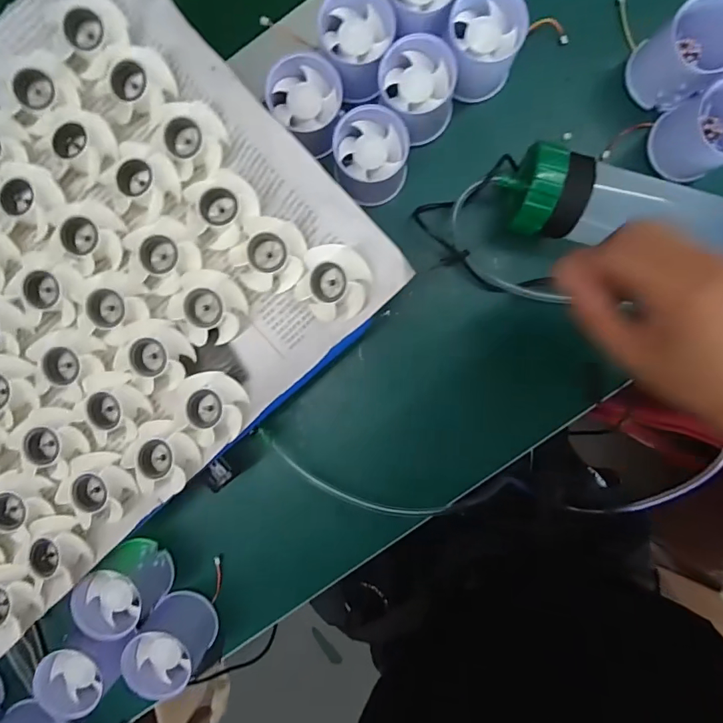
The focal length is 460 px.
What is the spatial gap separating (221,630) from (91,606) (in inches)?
4.07

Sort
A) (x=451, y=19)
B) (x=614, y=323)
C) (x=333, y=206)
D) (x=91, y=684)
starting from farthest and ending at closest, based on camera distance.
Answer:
1. (x=91, y=684)
2. (x=451, y=19)
3. (x=333, y=206)
4. (x=614, y=323)

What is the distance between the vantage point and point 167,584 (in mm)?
378

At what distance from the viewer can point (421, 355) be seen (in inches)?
15.14

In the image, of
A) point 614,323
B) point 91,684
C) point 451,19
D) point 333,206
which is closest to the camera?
point 614,323

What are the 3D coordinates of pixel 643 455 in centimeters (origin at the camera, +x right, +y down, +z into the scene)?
(55.9, 18.7, 91.4)

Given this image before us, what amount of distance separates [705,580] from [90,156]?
1.10 meters

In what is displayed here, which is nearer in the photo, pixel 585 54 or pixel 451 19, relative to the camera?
pixel 451 19

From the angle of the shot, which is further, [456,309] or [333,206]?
[456,309]

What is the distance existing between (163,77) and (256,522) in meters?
0.33

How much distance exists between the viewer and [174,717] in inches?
29.35

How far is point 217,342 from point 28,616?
210 millimetres

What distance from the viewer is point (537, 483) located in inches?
19.19

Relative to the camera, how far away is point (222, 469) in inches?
13.24

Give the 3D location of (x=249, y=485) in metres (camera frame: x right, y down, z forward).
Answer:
(-0.092, 0.102, 0.378)

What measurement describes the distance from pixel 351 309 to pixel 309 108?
15.7 cm

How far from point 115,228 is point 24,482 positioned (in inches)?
6.57

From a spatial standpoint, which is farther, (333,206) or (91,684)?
(91,684)

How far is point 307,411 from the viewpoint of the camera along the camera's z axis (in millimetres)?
377

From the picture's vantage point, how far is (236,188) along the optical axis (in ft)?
0.88

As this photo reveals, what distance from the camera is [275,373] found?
0.29 m

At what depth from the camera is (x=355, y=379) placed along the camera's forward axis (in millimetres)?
379

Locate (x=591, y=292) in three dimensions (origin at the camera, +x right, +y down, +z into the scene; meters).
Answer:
(0.123, -0.037, 0.247)
